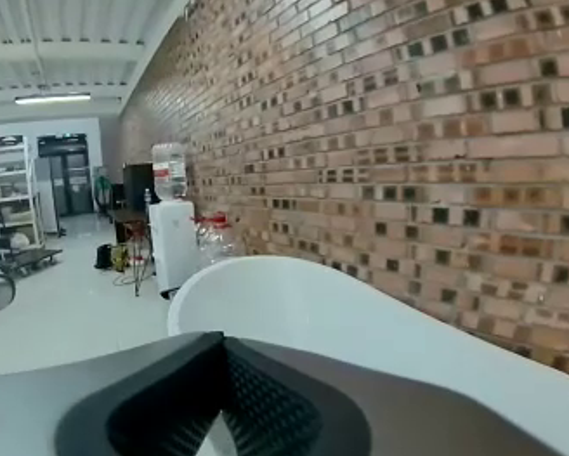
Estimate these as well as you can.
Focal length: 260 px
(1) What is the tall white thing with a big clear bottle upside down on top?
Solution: A water dispenser.
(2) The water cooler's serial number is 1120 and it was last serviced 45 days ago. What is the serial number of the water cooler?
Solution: The serial number of the water cooler is 1120.
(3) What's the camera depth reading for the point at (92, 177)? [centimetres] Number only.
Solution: 408
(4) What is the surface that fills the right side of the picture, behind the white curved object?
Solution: It is a brick wall.
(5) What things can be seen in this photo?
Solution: There is a brick wall, a smooth white curved tub, a water cooler with a large bottle, some clear bottles with red tops, a table, shelves, a door and a ceiling light.
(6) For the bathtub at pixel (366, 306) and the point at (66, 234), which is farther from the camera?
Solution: point at (66, 234)
